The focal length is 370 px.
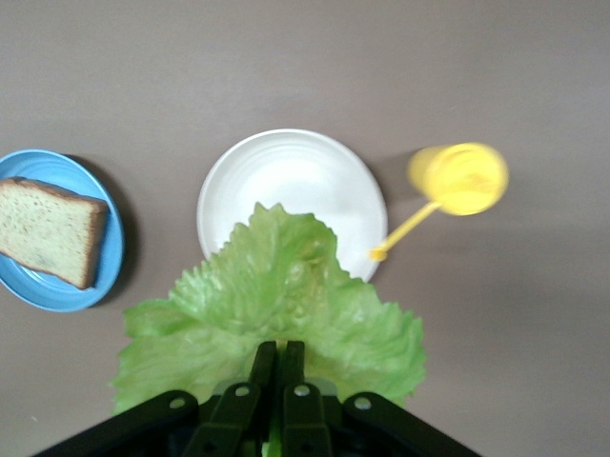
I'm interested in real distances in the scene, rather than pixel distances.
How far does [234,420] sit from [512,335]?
38.9 centimetres

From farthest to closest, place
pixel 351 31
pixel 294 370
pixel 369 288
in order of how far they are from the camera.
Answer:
pixel 351 31 > pixel 369 288 > pixel 294 370

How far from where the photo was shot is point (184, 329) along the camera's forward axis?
0.158m

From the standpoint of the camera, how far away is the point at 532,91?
1.136 ft

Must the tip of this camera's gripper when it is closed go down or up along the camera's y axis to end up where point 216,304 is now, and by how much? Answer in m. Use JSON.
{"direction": "up", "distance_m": 0.028}

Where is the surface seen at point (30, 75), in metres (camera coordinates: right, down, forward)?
(-0.327, -0.183, 0.433)

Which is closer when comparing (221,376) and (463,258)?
(221,376)

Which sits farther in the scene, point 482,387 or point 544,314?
point 482,387

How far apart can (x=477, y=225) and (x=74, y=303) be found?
1.598 feet

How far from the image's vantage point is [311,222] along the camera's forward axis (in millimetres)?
163

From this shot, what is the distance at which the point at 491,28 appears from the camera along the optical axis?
13.50 inches

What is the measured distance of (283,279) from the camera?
0.158 metres

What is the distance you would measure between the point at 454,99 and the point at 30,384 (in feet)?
2.186

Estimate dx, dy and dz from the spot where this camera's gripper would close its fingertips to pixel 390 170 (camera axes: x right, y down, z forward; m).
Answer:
(0.097, -0.121, 0.220)

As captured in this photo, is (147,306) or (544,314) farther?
(544,314)

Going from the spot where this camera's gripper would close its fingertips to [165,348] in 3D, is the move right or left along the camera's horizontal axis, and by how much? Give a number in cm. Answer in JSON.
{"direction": "left", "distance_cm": 4.8}

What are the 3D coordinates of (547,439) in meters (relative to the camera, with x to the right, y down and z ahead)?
(0.272, 0.237, 0.414)

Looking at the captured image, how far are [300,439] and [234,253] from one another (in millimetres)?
89

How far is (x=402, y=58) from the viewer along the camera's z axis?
0.361m

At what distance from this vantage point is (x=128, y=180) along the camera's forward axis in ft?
1.434

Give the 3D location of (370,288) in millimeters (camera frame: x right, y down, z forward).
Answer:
(27, 25, 157)

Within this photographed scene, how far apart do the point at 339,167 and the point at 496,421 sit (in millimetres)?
341

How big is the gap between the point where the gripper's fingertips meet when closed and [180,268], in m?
0.319

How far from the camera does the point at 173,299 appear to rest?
16.3 centimetres

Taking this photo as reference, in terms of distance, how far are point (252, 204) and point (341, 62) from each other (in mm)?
175

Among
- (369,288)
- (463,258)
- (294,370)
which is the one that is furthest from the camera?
(463,258)

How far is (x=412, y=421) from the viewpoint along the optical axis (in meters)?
0.101
